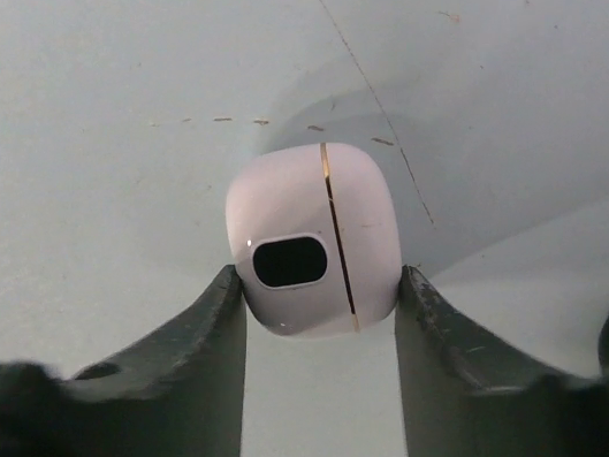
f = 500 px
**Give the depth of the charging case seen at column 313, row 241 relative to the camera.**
12 cm.

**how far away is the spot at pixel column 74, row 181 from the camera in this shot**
15 cm.

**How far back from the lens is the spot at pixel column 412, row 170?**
14 cm.

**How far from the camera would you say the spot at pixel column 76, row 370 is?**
17 cm.

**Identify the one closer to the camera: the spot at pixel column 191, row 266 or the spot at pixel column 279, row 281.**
The spot at pixel column 279, row 281.

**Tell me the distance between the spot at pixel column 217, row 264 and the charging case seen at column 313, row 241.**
4 cm.

